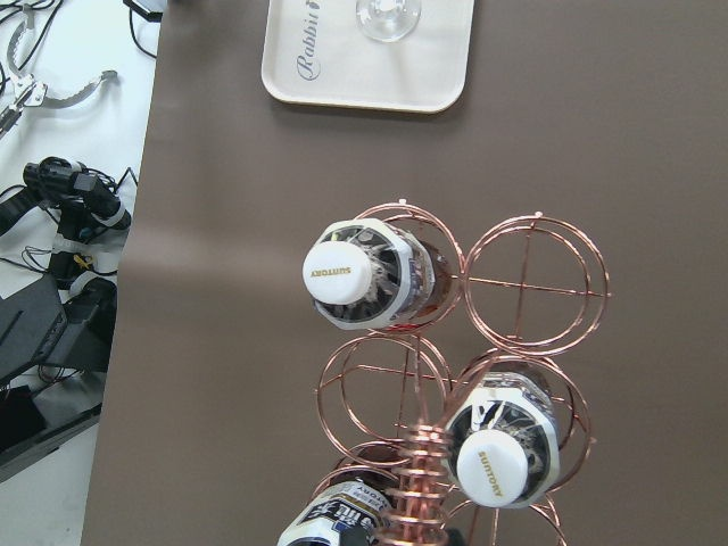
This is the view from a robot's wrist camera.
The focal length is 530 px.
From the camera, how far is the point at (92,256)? ~723 millimetres
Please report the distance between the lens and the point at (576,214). ~540 millimetres
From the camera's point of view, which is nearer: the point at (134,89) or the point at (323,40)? the point at (323,40)
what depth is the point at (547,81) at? ~547 millimetres
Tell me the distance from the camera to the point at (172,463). ~596 millimetres
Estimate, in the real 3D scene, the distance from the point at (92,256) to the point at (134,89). ~234 millimetres
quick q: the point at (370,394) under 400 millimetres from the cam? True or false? false
